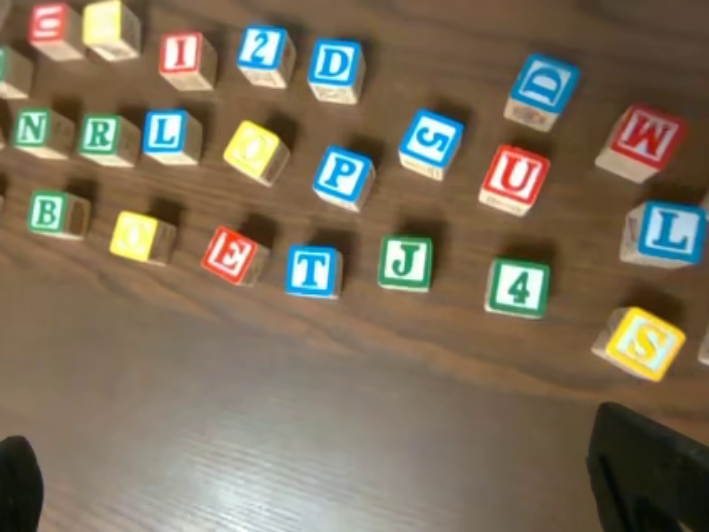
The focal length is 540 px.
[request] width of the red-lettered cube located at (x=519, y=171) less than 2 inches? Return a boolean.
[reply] true
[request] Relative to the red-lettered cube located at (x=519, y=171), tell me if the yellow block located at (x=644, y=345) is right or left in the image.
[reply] right
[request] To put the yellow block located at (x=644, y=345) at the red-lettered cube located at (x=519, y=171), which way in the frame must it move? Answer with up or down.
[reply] up
